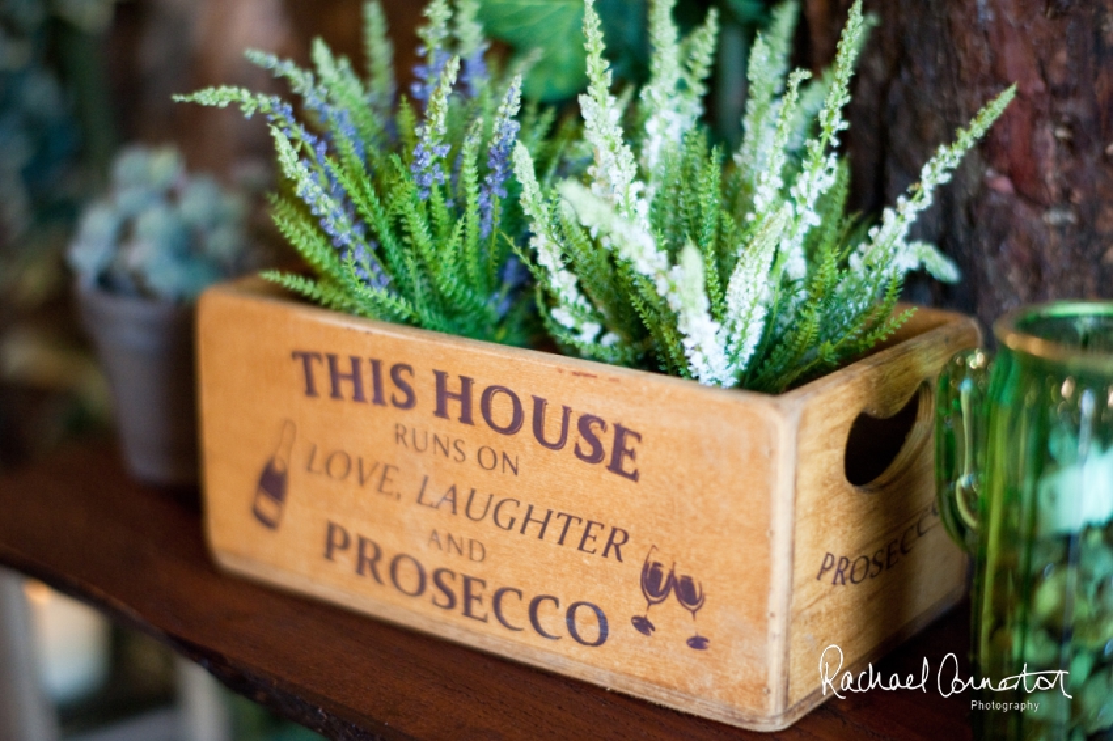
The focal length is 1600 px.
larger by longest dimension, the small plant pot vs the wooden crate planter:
The wooden crate planter
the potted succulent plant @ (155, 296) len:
15.1 cm
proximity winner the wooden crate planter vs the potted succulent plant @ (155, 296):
The wooden crate planter
